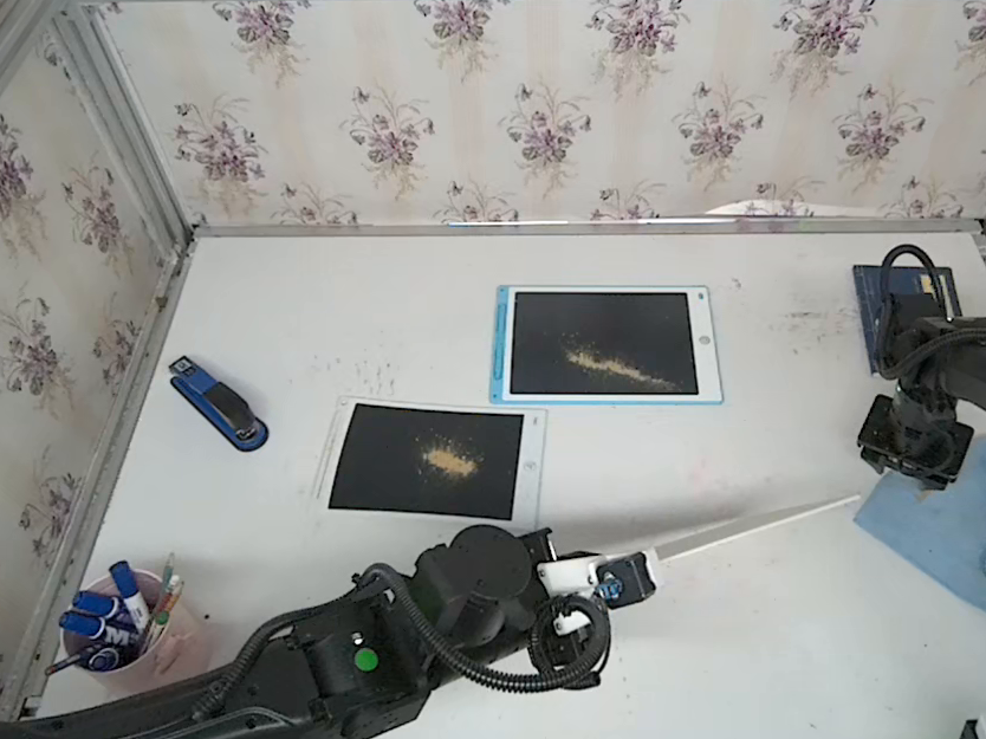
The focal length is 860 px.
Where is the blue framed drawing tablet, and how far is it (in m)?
(611, 344), 1.106 m
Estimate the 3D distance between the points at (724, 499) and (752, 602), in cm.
11.8
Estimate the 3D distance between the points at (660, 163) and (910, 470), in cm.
53.9
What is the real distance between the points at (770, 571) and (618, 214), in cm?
56.6
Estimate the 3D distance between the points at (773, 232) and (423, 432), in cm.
59.6
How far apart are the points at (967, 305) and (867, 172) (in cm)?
23.7
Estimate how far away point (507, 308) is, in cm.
113.9
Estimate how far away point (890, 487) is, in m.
0.973
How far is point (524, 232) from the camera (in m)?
1.276
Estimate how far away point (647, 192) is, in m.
1.246
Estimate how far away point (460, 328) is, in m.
1.118
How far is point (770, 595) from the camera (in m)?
0.907
